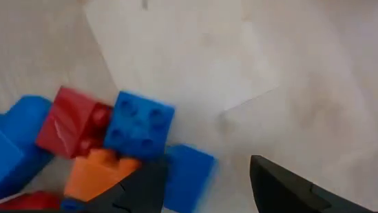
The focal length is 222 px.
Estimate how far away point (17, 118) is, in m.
0.112
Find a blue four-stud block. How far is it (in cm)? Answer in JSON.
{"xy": [140, 124], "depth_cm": 12.0}
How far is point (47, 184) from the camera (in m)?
0.140
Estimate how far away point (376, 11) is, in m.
0.141
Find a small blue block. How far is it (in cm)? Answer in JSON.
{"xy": [187, 180], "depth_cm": 11.0}
